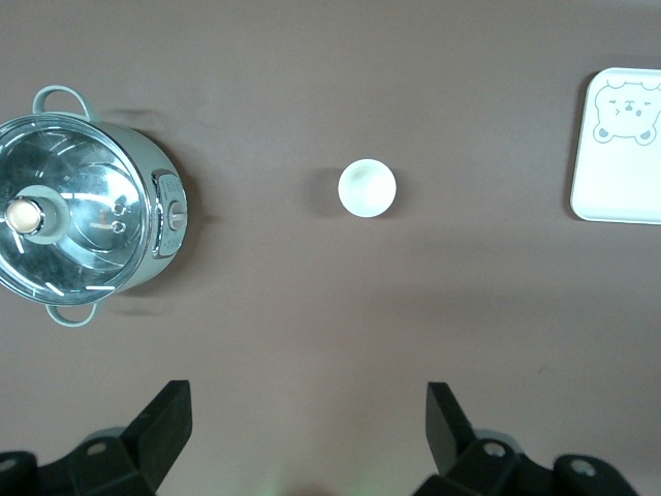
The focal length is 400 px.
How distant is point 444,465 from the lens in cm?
12.8

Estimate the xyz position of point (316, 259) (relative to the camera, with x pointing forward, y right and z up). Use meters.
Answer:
(0.635, -0.027, -0.012)

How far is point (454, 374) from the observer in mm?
660

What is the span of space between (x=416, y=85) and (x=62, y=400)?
0.78 m

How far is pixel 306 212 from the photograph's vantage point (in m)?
0.62

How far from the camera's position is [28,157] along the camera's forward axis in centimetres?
51.0

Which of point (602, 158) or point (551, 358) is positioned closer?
point (602, 158)

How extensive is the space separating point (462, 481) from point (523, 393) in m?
0.66

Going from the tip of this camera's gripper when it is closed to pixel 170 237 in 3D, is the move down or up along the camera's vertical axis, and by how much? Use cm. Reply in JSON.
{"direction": "up", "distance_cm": 8.3}

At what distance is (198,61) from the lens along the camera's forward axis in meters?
0.59

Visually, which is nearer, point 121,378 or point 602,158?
point 602,158

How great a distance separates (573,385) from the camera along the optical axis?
0.66m

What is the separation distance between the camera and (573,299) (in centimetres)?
63.5

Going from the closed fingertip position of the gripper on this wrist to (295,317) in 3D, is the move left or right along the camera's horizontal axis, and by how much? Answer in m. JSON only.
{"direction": "left", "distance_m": 0.051}

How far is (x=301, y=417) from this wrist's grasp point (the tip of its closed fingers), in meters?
0.56

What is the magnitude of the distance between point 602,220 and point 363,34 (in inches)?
18.04

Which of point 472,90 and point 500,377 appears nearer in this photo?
point 472,90

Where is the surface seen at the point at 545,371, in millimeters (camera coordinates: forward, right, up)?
(656, 350, -196)

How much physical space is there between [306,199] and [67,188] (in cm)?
33.4

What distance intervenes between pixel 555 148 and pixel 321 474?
2.161 feet

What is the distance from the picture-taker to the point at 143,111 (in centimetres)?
60.4

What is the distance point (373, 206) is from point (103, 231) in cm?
38.3

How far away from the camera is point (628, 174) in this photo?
0.60 m

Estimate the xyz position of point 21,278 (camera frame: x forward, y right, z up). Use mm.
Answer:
(524, -413, -34)

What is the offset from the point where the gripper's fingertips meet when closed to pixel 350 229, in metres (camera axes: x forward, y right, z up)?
(0.462, 0.037, 0.097)
